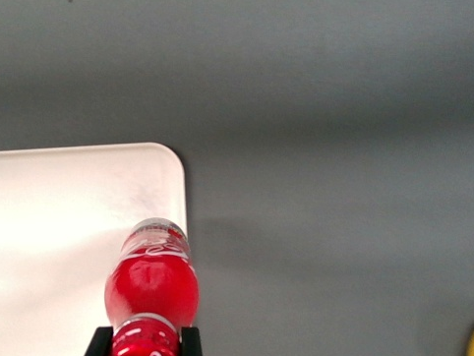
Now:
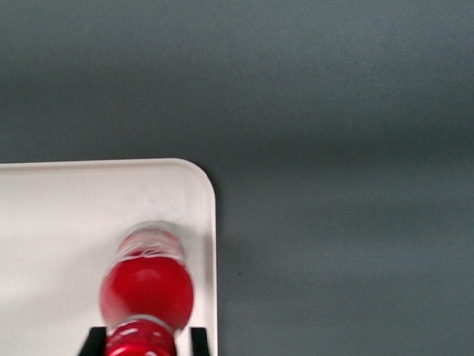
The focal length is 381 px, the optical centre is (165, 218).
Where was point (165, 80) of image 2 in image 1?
[142, 81]
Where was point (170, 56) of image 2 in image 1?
[146, 62]
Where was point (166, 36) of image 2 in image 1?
[142, 47]
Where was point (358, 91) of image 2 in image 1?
[295, 85]
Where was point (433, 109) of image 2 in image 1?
[356, 98]
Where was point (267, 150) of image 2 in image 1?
[224, 134]
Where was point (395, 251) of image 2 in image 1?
[329, 212]
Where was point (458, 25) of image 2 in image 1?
[373, 30]
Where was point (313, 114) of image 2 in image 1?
[259, 104]
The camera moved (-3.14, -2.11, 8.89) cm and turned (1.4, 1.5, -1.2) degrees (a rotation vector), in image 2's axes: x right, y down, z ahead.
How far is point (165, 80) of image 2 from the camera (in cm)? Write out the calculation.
In image 1: (142, 81)
Lens distortion: small
Corrected for the turn = (142, 81) rotated by (-1.4, -1.5, 1.2) degrees = (135, 91)
Disparity in x = 135 - 165 = -30 px
Pixels from centre = 135 - 165 = -30 px
Depth = (focal length · move right - pixels from centre · move ahead) / disparity = (381 · (-3.14) - (-30) · 8.89) / (-30) = (-1196.34 - (-266.7)) / (-30) = -929.64 / (-30) = 31.0 cm
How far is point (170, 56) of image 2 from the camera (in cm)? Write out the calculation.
In image 1: (146, 62)
Lens distortion: small
Corrected for the turn = (146, 62) rotated by (-1.4, -1.5, 1.2) degrees = (139, 72)
Disparity in x = 139 - 170 = -31 px
Pixels from centre = 139 - 165 = -26 px
Depth = (focal length · move right - pixels from centre · move ahead) / disparity = (381 · (-3.14) - (-26) · 8.89) / (-31) = (-1196.34 - (-231.14)) / (-31) = -965.2 / (-31) = 31.1 cm
